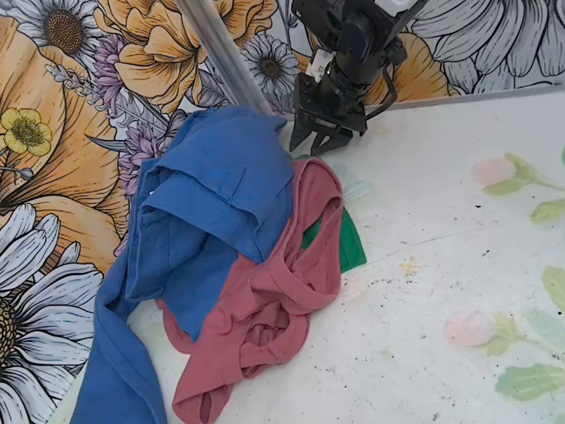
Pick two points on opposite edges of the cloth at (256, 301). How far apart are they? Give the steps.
Real size ≈ 27.1 cm
Endpoints: (174, 393), (342, 206)
Apparent size = √((342 - 174)² + (393 - 206)²) = 251 px
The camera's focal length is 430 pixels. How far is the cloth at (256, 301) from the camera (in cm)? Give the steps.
Distance from the camera = focal length × real size / apparent size = 430 × 27.1 / 251 = 46.4 cm
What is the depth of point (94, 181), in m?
0.637
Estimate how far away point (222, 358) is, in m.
0.435
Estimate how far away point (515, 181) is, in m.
0.457
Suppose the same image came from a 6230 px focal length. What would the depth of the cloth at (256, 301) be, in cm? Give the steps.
Distance from the camera = focal length × real size / apparent size = 6230 × 27.1 / 251 = 672.6 cm
